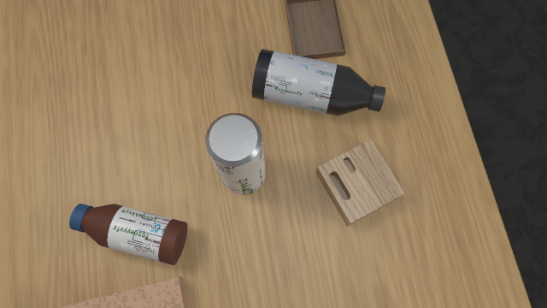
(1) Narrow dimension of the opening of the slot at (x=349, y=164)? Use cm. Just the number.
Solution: 0.8
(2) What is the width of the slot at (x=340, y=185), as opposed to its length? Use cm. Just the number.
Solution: 1.0
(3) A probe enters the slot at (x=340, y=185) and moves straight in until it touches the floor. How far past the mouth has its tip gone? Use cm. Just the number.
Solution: 1.9
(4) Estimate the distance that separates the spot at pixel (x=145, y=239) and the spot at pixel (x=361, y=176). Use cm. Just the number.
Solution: 24.8
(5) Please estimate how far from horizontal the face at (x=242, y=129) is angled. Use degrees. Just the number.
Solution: 0
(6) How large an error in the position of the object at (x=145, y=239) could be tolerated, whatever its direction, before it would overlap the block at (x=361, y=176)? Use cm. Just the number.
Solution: 16.1
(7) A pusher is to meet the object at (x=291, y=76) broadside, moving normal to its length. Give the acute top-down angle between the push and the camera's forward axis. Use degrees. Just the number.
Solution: 13
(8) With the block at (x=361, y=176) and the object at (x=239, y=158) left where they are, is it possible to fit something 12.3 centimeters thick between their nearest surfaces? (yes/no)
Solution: No.
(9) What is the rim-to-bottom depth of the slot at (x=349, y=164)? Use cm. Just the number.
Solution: 1.1
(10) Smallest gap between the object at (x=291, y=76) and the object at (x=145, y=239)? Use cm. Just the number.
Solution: 16.8
